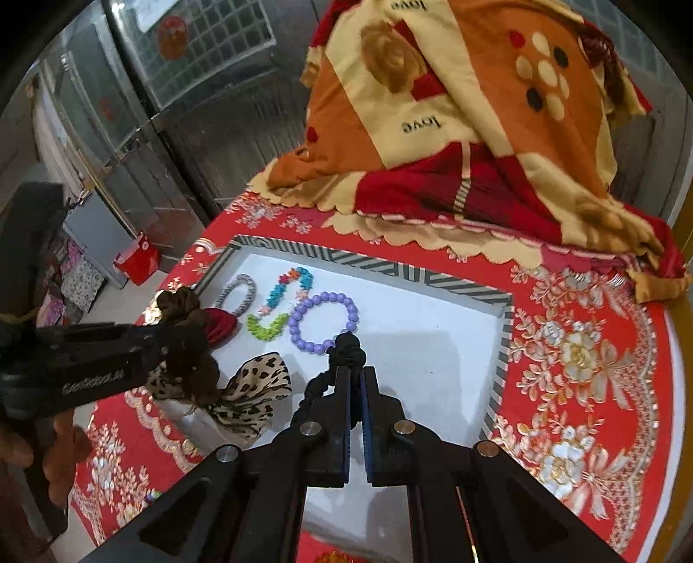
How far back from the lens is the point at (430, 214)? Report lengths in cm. Around 31.2 centimetres.
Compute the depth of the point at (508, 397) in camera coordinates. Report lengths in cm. The depth is 18.7 centimetres.
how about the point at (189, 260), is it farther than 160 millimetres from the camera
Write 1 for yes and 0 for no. 1
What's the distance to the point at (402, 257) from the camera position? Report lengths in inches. Around 11.5 inches.
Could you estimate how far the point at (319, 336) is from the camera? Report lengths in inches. Depth: 10.0 inches.
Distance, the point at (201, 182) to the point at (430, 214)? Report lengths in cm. Best guess: 108.9 centimetres.
